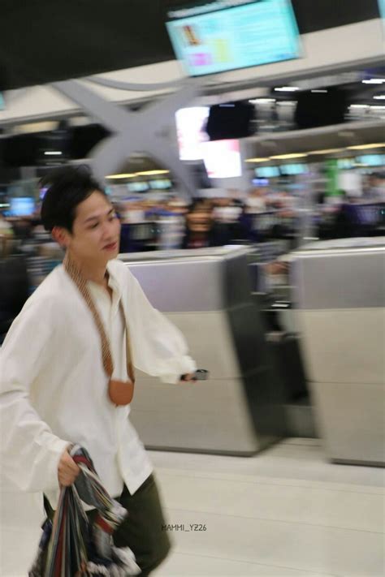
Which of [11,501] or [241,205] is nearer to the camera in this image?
[11,501]

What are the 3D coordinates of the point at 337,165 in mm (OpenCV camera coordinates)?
(4176, -3556, 22422)

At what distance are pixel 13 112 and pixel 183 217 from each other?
13948 millimetres

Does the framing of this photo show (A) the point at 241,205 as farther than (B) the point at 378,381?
Yes

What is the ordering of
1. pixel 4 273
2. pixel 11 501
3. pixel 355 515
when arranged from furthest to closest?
pixel 4 273 → pixel 11 501 → pixel 355 515

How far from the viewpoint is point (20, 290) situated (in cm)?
588

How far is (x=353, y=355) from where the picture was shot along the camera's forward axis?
4344 millimetres

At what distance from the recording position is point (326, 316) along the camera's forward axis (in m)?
4.37

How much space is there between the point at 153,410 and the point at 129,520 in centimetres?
309

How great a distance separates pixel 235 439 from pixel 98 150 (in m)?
11.5

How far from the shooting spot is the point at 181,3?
13.0m

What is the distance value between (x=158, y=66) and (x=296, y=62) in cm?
317

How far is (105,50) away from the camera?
46.6 feet

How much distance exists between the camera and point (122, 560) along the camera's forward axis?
1893 millimetres

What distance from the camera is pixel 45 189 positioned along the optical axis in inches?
81.0

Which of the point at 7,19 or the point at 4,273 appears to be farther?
the point at 7,19

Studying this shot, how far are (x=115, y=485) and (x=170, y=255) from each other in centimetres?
323

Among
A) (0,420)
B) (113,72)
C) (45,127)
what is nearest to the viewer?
(0,420)

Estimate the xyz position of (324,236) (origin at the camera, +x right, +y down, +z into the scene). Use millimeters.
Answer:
(1321, -520, 7789)

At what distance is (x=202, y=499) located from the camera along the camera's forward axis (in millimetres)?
4219

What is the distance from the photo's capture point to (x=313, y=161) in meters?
23.3

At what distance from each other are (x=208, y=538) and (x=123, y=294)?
77.0 inches

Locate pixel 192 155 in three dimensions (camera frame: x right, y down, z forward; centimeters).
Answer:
(-1, -439, 2567)
